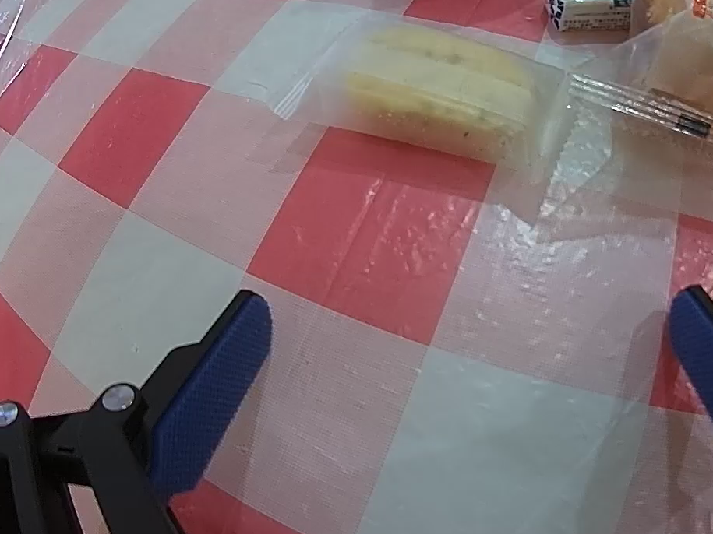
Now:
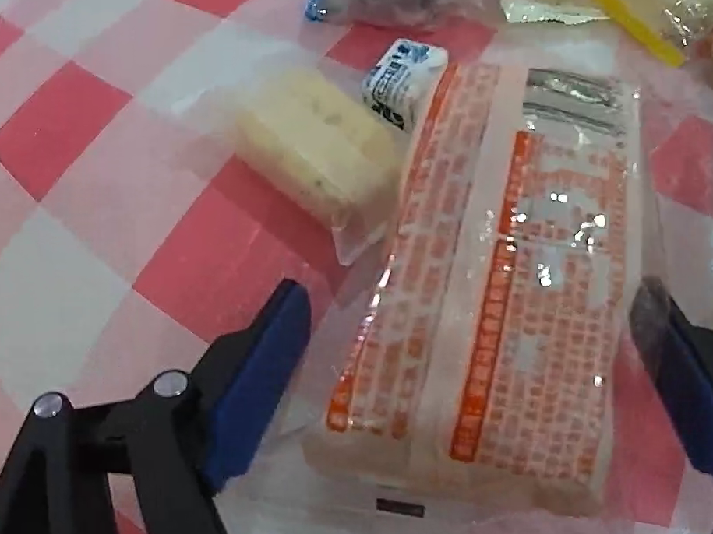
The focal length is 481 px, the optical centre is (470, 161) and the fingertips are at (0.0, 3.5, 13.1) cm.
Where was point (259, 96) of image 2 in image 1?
[361, 57]
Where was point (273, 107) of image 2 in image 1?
[385, 63]
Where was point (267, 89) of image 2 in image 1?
[367, 49]
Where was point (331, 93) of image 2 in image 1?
[437, 39]
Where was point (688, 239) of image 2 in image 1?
out of view
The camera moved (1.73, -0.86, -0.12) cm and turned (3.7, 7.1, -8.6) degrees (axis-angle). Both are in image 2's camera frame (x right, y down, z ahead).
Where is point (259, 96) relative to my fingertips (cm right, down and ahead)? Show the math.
In image 1: (361, 57)
Lens distortion: too large to triangulate
Depth ≈ 15.0 cm
Right of the camera ≈ -7.1 cm
Down from the camera ≈ -2.2 cm
Offset = (right, down, depth) − fingertips = (-7.1, -2.2, 15.0) − (0.0, 3.5, 13.1) = (-7.1, -5.7, 1.9) cm
Between the fingers? no
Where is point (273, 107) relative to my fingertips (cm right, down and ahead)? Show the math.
In image 1: (385, 63)
Lens distortion: too large to triangulate
Depth ≈ 14.7 cm
Right of the camera ≈ -6.5 cm
Down from the camera ≈ -1.7 cm
Offset = (right, down, depth) − fingertips = (-6.5, -1.7, 14.7) − (0.0, 3.5, 13.1) = (-6.5, -5.2, 1.6) cm
Between the fingers? no
